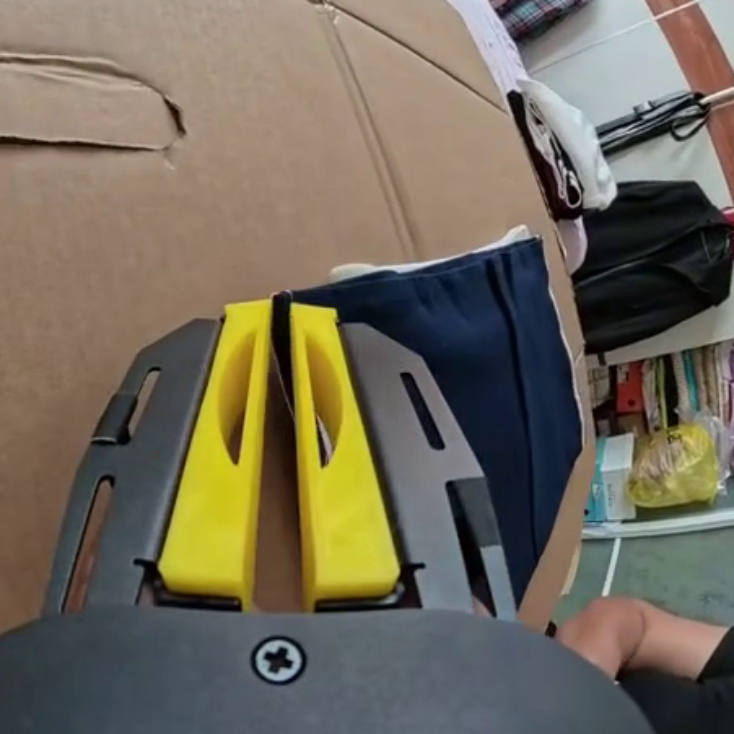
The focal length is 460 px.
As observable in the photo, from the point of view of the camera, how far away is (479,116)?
0.953 meters

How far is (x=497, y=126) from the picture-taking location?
1.076 meters

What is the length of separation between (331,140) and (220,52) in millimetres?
146

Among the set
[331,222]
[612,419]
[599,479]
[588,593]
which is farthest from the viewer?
[612,419]

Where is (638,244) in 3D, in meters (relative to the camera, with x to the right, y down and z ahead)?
(1.804, -0.719, 2.700)

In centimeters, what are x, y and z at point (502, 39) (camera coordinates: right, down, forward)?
(72.6, -151.0, 182.2)

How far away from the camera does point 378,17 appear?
619 millimetres

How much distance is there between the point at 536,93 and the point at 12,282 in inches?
67.57

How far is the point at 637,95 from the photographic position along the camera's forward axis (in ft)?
8.480

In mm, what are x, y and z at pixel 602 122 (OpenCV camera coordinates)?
(1748, -1618, 2773)

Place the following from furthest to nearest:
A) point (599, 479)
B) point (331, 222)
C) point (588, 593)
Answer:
point (599, 479) > point (588, 593) > point (331, 222)

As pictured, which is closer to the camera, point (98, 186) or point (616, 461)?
point (98, 186)

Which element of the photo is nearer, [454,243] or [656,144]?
[454,243]

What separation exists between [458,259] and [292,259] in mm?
277

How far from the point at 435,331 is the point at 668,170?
3.201 m

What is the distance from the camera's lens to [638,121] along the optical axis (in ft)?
8.523

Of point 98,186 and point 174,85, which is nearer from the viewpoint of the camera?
point 98,186

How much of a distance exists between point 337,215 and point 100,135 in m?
0.234

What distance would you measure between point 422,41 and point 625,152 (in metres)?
2.727

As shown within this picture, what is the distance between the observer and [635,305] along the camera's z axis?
9.163 ft

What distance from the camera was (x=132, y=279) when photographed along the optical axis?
23.7cm

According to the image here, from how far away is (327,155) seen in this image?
41.9 centimetres

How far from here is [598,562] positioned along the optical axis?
2.804m
